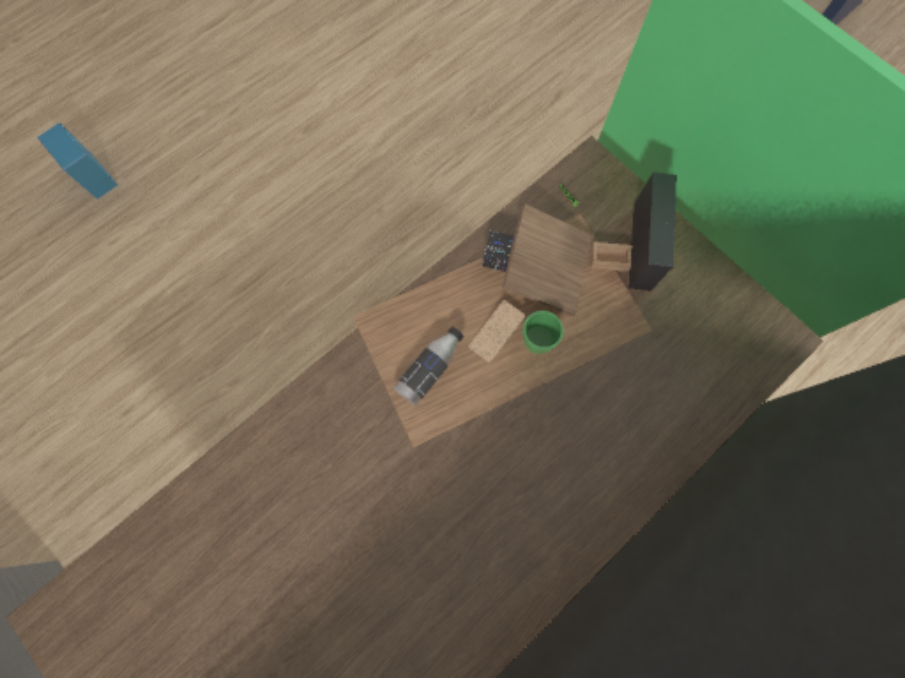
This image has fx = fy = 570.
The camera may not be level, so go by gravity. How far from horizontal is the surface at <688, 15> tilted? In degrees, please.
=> 90
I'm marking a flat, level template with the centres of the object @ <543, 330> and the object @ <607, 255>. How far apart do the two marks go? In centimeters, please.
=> 22
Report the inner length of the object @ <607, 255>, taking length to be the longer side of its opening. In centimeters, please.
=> 6
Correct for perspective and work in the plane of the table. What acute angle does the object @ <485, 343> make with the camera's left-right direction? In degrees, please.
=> 52
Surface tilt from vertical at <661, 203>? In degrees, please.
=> 89
